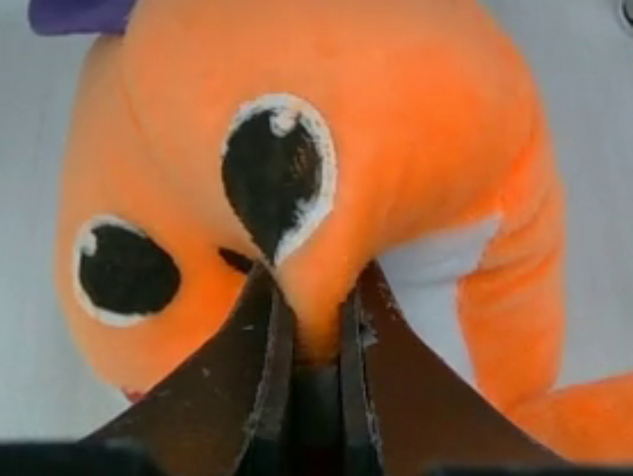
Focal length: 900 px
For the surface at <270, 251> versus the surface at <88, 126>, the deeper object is the surface at <88, 126>.
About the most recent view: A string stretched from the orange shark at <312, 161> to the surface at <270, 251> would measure 13 millimeters.
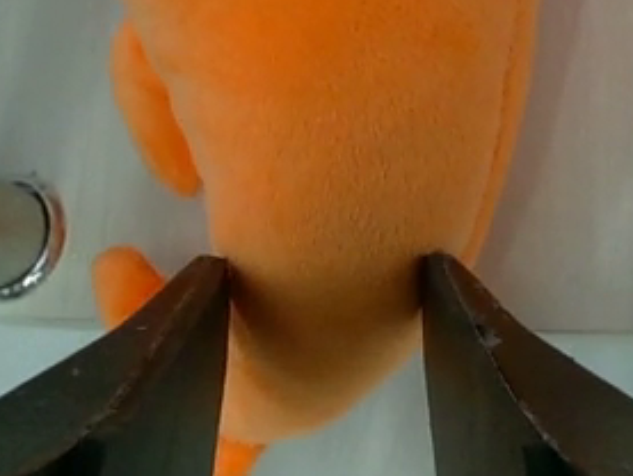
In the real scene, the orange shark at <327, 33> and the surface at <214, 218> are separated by 37 millimeters, point to point.
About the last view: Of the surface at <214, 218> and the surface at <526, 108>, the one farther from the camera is the surface at <526, 108>.
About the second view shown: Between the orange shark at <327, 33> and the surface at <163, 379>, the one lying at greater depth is the orange shark at <327, 33>.
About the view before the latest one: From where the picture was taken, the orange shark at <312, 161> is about 119 millimeters away.
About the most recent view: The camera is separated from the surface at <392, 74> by 129 millimeters.
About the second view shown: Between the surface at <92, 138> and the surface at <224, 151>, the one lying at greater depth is the surface at <92, 138>.
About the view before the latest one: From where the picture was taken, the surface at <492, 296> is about 157 millimeters away.
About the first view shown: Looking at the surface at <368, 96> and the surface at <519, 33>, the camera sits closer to the surface at <368, 96>.
